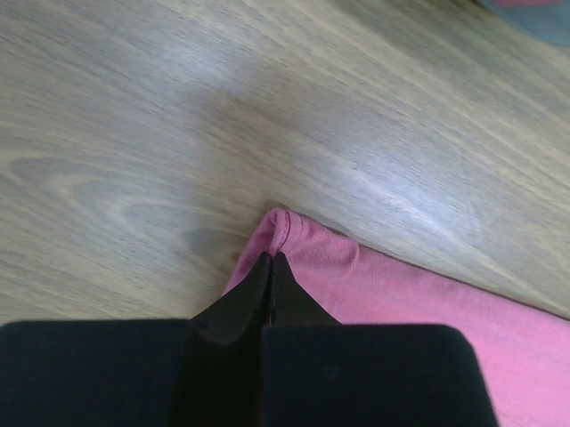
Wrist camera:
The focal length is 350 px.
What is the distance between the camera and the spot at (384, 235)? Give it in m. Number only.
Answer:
0.16
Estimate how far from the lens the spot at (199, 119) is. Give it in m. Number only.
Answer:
0.14
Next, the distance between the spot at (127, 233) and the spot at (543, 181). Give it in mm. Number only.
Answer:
194
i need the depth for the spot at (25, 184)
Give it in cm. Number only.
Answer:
14
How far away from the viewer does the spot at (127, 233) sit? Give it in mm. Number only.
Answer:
148
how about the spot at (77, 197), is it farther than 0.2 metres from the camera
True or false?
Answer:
False.
